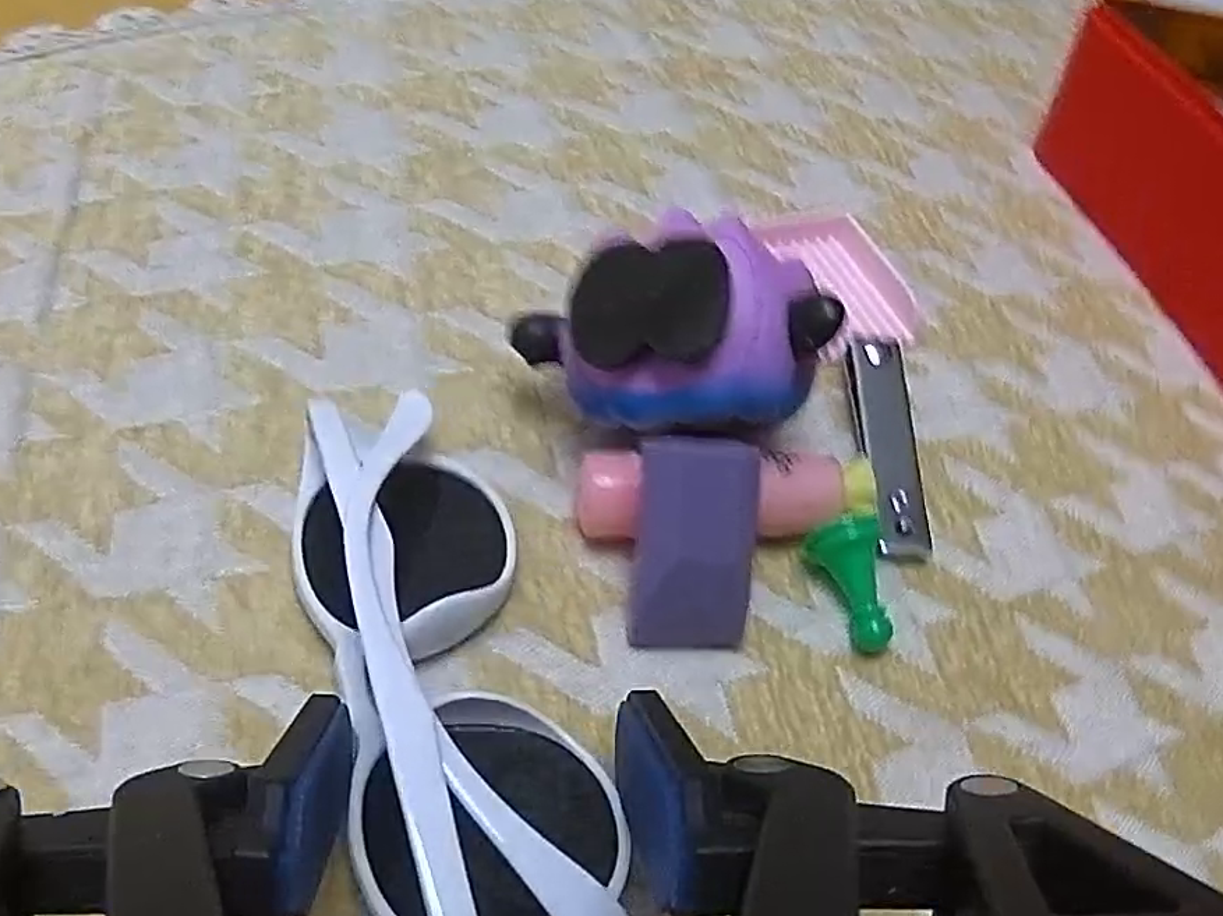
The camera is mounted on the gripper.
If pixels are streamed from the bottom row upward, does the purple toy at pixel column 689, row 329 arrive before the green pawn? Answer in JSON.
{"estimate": "no"}
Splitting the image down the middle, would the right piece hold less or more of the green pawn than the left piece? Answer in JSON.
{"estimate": "more"}
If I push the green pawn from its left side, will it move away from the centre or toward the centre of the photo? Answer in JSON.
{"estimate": "away from the centre"}
